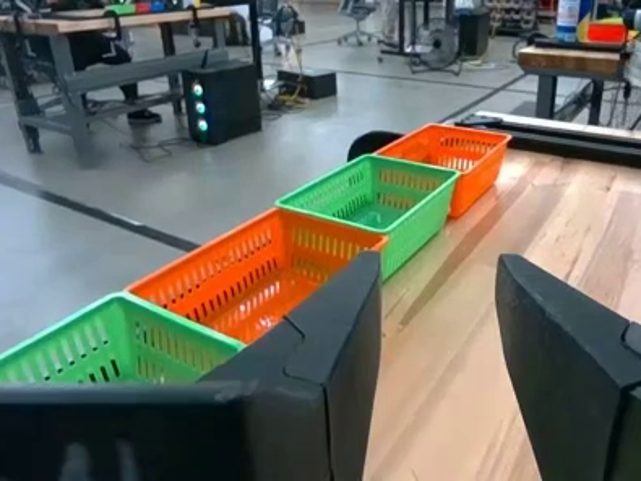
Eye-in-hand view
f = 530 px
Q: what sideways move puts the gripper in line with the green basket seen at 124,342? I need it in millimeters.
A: left by 181
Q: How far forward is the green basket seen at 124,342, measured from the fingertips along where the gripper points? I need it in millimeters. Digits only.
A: 175
